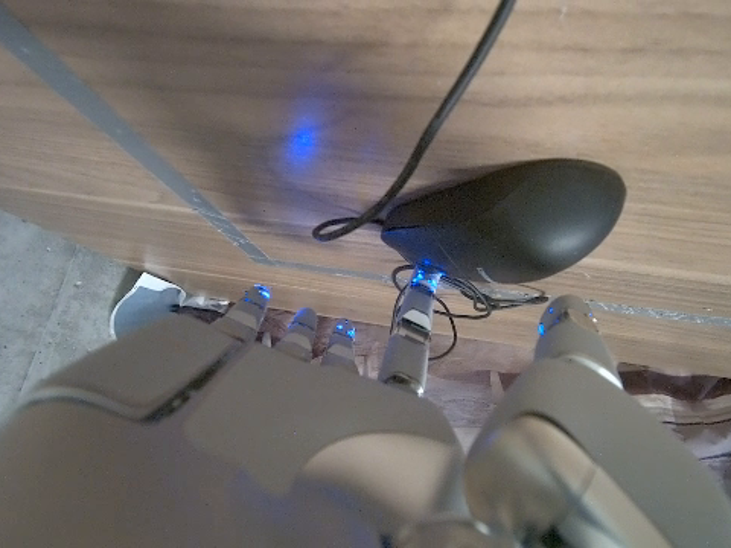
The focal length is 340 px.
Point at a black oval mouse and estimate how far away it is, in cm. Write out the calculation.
Position in the image: (503, 229)
Opposite edges: (490, 172), (526, 280)
Size in the image = √((526 - 490)² + (280 - 172)²) = 114 px
Physical size ≈ 4.8 cm
Depth = focal length × physical size / size in the image = 340 × 4.8 / 114 = 14.3 cm
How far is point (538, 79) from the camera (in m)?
0.10
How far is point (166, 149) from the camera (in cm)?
16.3
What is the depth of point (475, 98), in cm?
10.5
